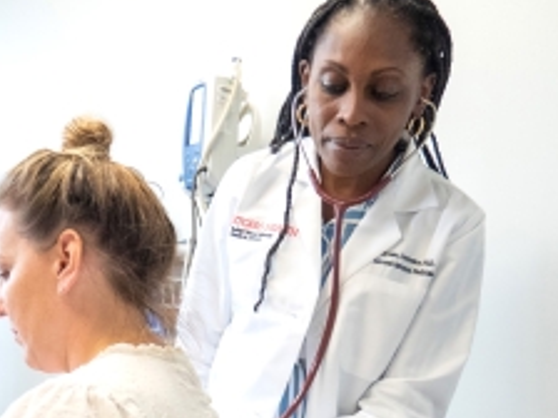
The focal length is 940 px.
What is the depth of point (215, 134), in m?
2.03
